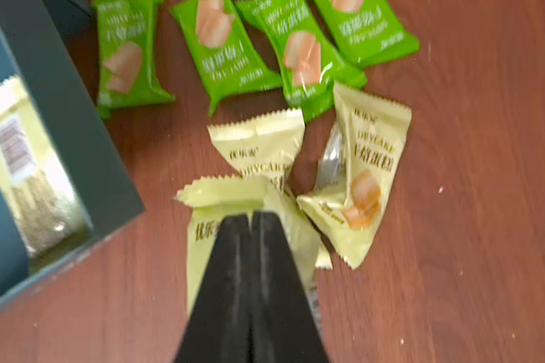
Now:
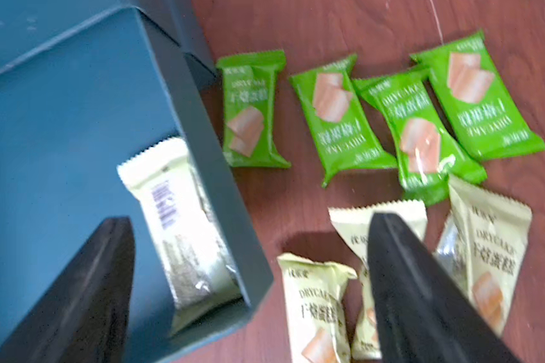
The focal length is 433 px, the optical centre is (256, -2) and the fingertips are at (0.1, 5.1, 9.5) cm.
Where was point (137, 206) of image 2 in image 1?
out of view
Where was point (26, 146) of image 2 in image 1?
out of view
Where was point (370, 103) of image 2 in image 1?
[252, 23]
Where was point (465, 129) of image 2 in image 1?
[346, 38]
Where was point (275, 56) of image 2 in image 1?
out of view
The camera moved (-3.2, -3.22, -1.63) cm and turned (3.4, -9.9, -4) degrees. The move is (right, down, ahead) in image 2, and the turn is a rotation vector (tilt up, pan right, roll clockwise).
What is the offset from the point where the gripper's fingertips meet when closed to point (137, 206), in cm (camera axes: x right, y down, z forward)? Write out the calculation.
In image 1: out of view, so can't triangulate
Estimated depth: about 23.7 cm
Right of the camera: about -6.5 cm
Down from the camera: about 10.7 cm
Offset = (right, down, depth) - fingertips = (-6.5, 10.7, 23.7) - (0.1, 5.1, 9.5) = (-6.6, 5.6, 14.2) cm
If I closed now, would that point be between the fingertips? no
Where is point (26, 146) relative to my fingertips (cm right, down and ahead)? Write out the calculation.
In image 1: out of view, so can't triangulate
Estimated depth: about 26.5 cm
Right of the camera: about -14.1 cm
Down from the camera: about 8.5 cm
Offset = (right, down, depth) - fingertips = (-14.1, 8.5, 26.5) - (0.1, 5.1, 9.5) = (-14.2, 3.4, 17.0) cm
If I closed now, would that point be between the fingertips? no
